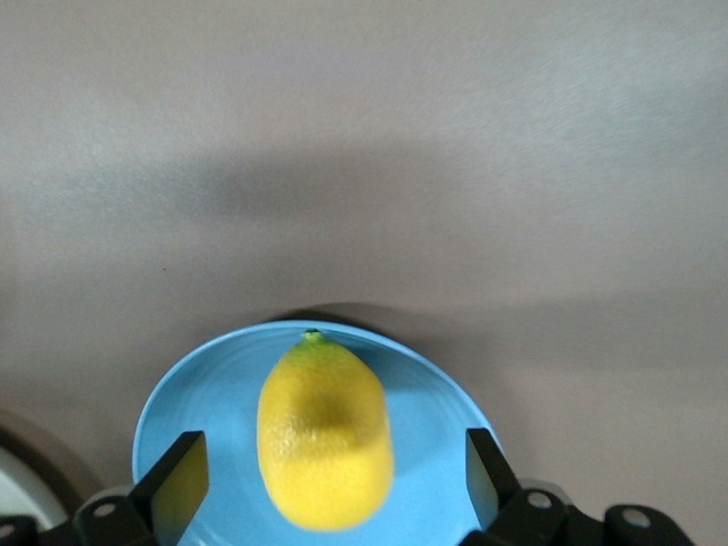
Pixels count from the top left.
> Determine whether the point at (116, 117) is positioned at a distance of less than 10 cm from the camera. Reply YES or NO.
NO
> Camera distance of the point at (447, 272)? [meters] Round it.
Depth: 0.22 m.
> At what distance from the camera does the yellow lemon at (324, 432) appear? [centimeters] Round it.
Its depth is about 18 cm.
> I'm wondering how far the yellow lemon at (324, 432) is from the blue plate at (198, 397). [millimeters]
roughly 93 mm
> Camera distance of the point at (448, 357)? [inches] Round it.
Maybe 9 in.
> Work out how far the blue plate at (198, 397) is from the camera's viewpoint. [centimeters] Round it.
I'd estimate 24 cm.
